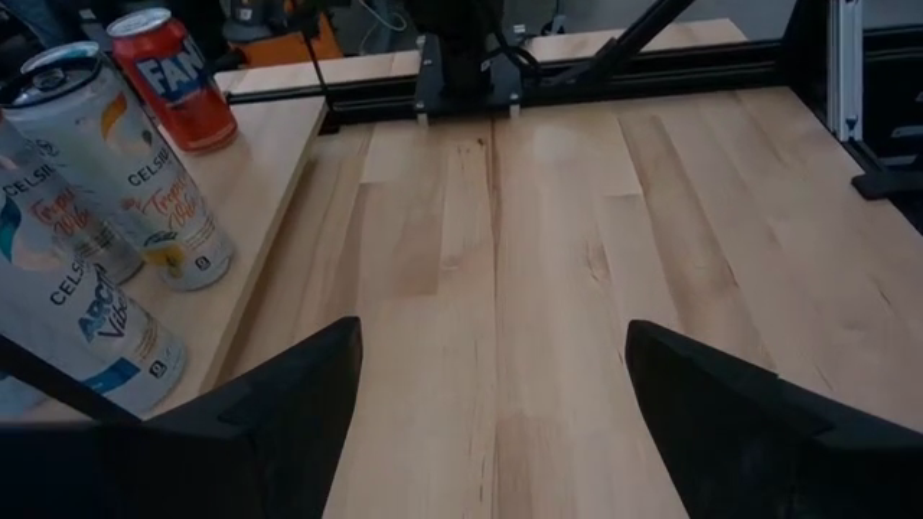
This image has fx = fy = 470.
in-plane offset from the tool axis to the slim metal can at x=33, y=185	Left 29.0 centimetres, up 0.2 centimetres
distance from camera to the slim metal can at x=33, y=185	29.9 centimetres
